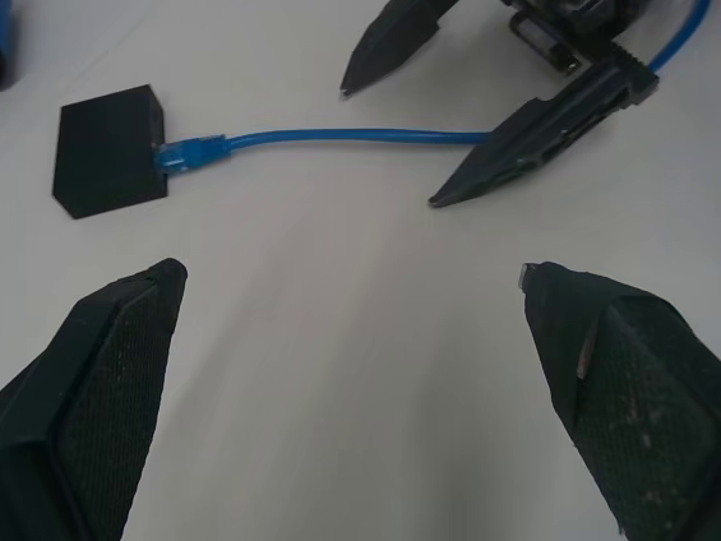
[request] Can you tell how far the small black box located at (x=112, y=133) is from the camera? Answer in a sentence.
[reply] Seen from the camera, the small black box located at (x=112, y=133) lies at a depth of 23.0 cm.
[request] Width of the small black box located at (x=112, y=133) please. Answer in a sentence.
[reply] The span of the small black box located at (x=112, y=133) from edge to edge is 5.0 cm.
